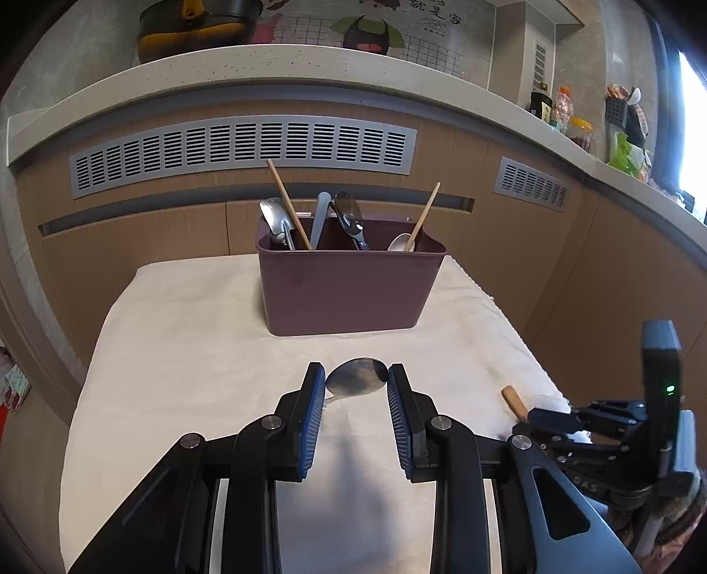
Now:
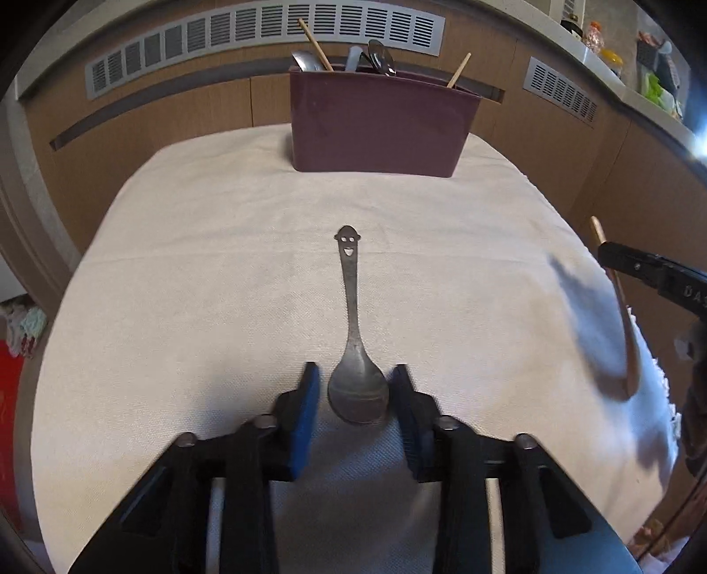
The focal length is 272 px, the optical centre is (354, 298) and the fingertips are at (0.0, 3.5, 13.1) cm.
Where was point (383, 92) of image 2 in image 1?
[349, 264]
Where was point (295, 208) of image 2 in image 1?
[270, 385]
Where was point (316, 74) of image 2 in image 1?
[283, 251]
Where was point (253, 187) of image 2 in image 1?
[231, 354]
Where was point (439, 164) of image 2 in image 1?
[404, 317]
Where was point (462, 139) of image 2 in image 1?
[427, 291]
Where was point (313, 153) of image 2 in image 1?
[285, 323]
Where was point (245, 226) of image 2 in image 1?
[226, 405]
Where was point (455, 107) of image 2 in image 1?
[419, 267]
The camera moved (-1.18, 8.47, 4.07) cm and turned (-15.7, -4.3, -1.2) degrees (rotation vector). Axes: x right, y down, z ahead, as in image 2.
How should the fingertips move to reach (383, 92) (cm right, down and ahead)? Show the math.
Match in image 1: (349, 264)
Lens distortion: too large to triangulate
Depth ≈ 18.4 cm
Right of the camera ≈ 2.5 cm
Down from the camera ≈ -17.8 cm
From the fingertips = (right, down, depth) - fingertips = (2.5, -17.8, 18.4) - (0.0, 3.5, 13.1) = (2.5, -21.3, 5.3) cm
Between the fingers? no
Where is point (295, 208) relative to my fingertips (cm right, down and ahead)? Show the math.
Match in image 1: (270, 385)
Lens distortion: too large to triangulate
Depth ≈ 20.2 cm
Right of the camera ≈ -4.6 cm
Down from the camera ≈ -7.1 cm
From the fingertips = (right, down, depth) - fingertips = (-4.6, -7.1, 20.2) - (0.0, 3.5, 13.1) = (-4.6, -10.6, 7.1) cm
Between the fingers? no
